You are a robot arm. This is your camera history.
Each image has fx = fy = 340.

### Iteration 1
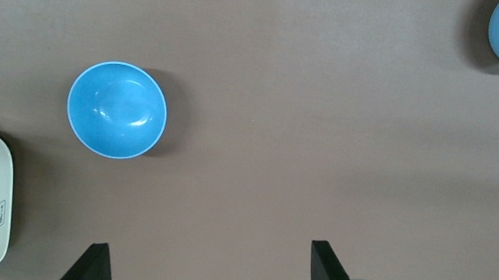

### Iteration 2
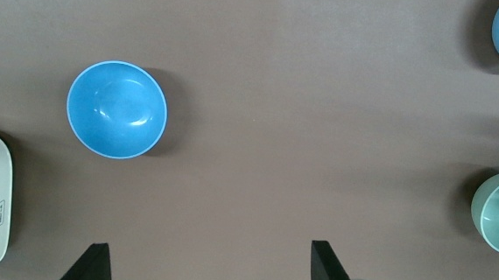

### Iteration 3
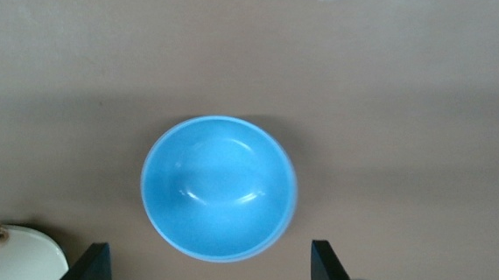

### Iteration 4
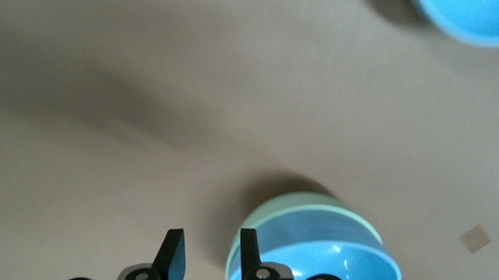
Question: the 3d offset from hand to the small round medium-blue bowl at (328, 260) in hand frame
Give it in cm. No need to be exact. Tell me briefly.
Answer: You'd move 10 cm right, 8 cm down and 13 cm forward.

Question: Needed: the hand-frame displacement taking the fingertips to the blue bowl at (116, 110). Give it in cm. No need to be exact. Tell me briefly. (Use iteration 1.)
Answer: The blue bowl at (116, 110) is 17 cm left, 5 cm up and 35 cm forward.

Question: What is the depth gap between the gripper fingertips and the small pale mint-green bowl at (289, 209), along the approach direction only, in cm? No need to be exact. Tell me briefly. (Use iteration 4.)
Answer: Close to 10 cm.

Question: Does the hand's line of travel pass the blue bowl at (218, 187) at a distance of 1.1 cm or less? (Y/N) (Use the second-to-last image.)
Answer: N

